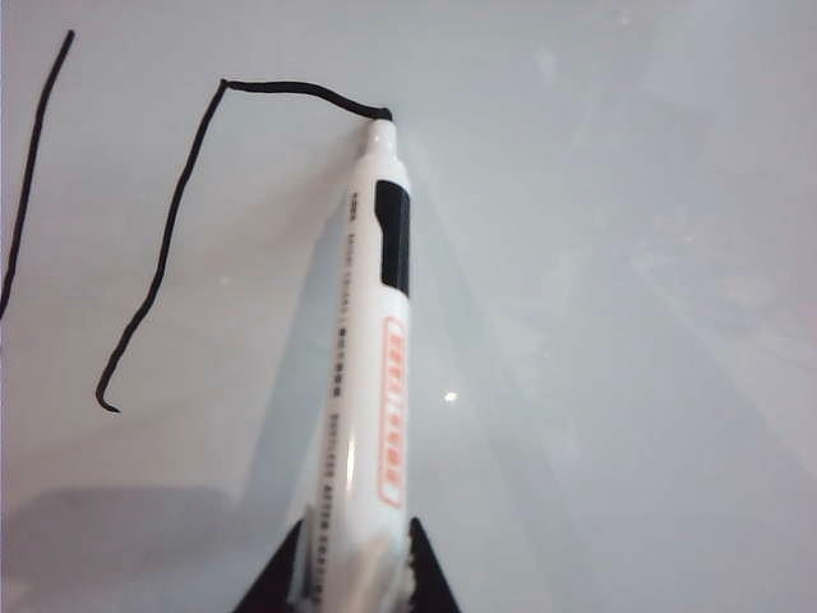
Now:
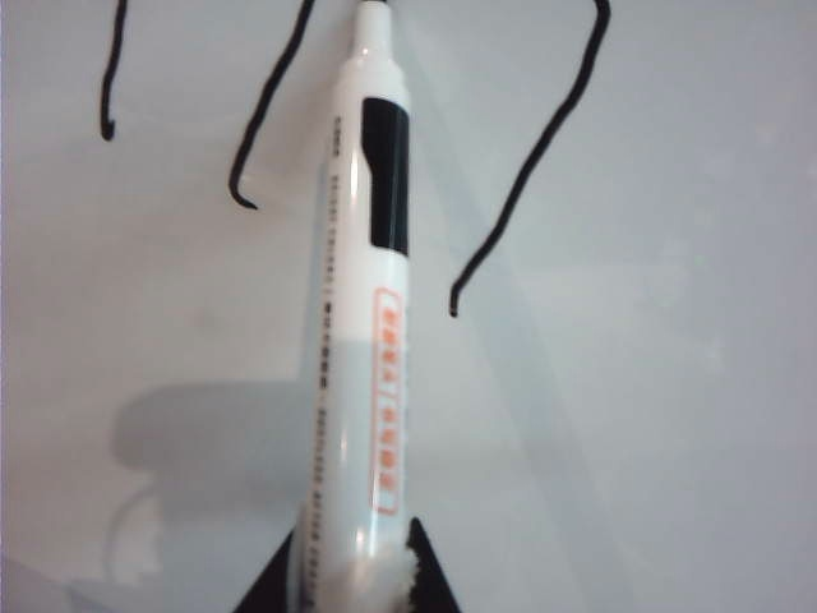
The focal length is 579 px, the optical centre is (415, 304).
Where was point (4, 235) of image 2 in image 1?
out of view
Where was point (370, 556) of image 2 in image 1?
moved
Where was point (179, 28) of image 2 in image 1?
[57, 293]
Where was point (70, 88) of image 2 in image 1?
out of view
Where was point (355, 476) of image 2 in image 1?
moved
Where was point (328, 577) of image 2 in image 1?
moved
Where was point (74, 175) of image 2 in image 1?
out of view
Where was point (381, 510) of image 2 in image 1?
moved
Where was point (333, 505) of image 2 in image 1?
moved
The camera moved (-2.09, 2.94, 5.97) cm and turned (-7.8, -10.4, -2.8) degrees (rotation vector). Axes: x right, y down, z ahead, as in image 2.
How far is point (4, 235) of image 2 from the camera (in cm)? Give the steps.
Match in image 1: out of view, so can't triangulate
Estimated depth ≈ 18.0 cm
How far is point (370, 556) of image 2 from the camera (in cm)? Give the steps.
Match in image 1: it moved, so can't triangulate
Estimated depth ≈ 8.2 cm
